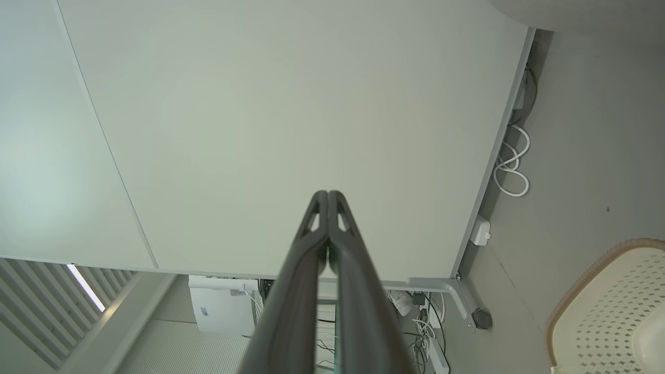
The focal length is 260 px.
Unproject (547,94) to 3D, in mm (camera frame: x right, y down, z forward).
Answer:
(536, -223, 605)

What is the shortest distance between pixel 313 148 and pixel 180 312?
253.1 centimetres

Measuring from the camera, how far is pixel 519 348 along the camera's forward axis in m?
0.67

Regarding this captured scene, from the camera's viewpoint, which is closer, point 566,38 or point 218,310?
point 566,38

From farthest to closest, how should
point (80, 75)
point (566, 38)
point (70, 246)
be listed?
1. point (70, 246)
2. point (80, 75)
3. point (566, 38)

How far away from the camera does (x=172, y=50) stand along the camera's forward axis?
60.7cm

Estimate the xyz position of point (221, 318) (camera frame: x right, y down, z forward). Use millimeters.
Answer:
(-515, 629, 1176)

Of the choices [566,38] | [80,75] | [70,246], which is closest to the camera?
[566,38]

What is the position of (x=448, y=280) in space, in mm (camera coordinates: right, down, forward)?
(452, 368, 964)

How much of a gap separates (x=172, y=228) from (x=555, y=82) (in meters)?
1.21

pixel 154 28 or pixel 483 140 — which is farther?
pixel 483 140

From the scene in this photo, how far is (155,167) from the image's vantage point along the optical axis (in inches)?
30.22

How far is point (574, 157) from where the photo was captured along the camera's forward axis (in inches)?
20.79

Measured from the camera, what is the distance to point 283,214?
0.84m

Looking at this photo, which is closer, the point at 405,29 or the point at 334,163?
the point at 405,29

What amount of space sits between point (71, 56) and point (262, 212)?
0.65 metres

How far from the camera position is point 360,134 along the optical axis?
0.70 meters

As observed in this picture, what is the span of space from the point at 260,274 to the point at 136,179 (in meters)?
0.54

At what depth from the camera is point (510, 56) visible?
593 mm

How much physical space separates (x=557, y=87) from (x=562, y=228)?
33.0 cm

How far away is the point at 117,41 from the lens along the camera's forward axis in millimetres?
597

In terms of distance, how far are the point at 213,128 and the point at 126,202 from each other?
1.445 ft

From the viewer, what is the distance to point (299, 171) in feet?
2.51
